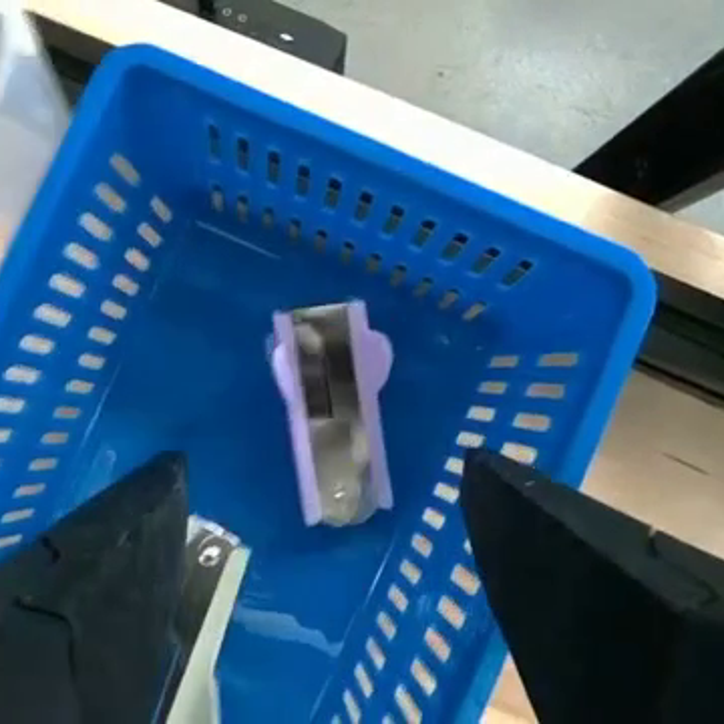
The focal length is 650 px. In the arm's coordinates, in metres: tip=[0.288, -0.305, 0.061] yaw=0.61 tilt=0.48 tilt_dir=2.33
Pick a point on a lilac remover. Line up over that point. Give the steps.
Lilac remover: pixel (326, 411)
Spot straight below the gripper: (332, 463)
Gap right in the image ≈ -0.002 m
Gap up in the image ≈ 0.013 m
Image right, in the arm's axes = (cos(yaw), sin(yaw)) = (cos(0.61), sin(0.61)) = (0.820, 0.573)
Image up, in the arm's axes = (-sin(yaw), cos(yaw)) = (-0.573, 0.820)
Move = gap right × image right + gap up × image up = -0.002 × (0.820, 0.573) + 0.013 × (-0.573, 0.820) = (-0.009, 0.010) m
Target = tip + move = (0.288, -0.305) + (-0.009, 0.010) = (0.279, -0.295) m
Distance to move = √((-0.009)² + 0.010²) = 0.013 m
Lined up already (within 0.02 m)? 0.013 < 0.02, so yes
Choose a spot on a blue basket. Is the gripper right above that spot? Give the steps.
Blue basket: pixel (525, 262)
Spot straight below the gripper: (332, 463)
Gap right in the image ≈ 0.038 m
Gap up in the image ≈ 0.042 m
Image right, in the arm's axes = (cos(yaw), sin(yaw)) = (cos(0.61), sin(0.61)) = (0.820, 0.573)
Image up, in the arm's axes = (-sin(yaw), cos(yaw)) = (-0.573, 0.820)
Move = gap right × image right + gap up × image up = 0.038 × (0.820, 0.573) + 0.042 × (-0.573, 0.820) = (0.007, 0.056) m
Target = tip + move = (0.288, -0.305) + (0.007, 0.056) = (0.295, -0.249) m
Distance to move = √(0.007² + 0.056²) = 0.056 m
Lined up (within 0.02 m)? 0.056 ≥ 0.02, so no
